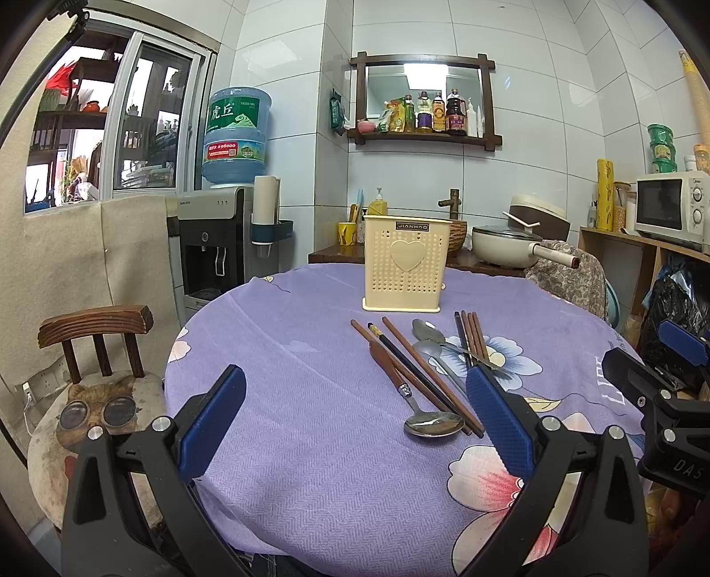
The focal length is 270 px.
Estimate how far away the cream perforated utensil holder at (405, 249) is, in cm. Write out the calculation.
Actual span ≈ 13.0 cm
Opposite edges: (365, 262), (444, 265)
Apparent span = √((444 − 365)² + (265 − 262)²) = 79 px
Distance from the camera = focal length × actual span / apparent span = 270 × 13.0 / 79 = 44.4 cm
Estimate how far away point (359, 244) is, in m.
1.289
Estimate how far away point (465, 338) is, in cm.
34.6
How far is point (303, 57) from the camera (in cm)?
85.3
